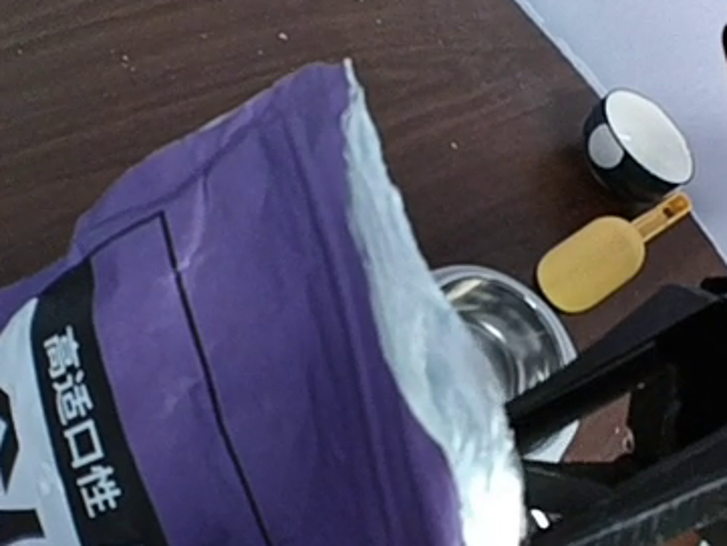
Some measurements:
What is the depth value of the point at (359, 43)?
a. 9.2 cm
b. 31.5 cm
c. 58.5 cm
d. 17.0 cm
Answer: c
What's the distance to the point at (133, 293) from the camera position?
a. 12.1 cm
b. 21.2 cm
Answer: a
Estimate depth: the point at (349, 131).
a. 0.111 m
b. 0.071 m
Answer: a
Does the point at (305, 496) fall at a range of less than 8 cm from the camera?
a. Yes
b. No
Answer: b
